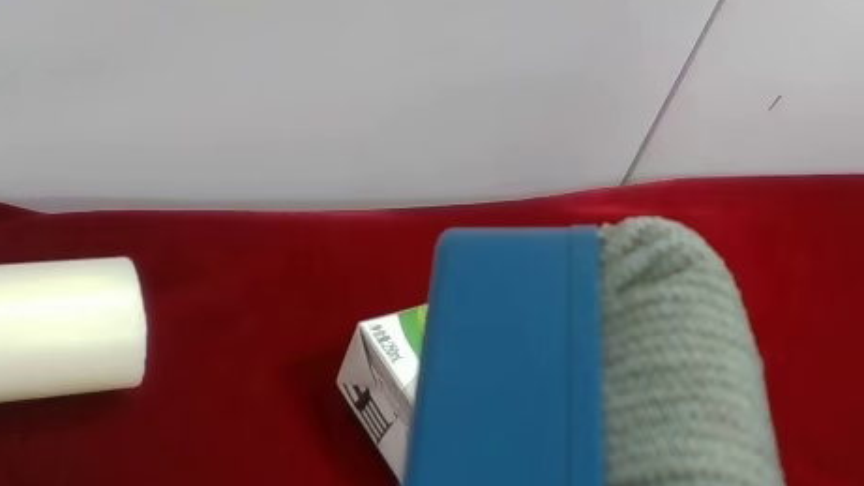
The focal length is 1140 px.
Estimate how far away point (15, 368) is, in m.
0.400
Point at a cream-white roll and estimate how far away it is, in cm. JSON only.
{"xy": [23, 333], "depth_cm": 39.6}
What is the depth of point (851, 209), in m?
0.718
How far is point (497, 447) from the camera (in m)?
0.088
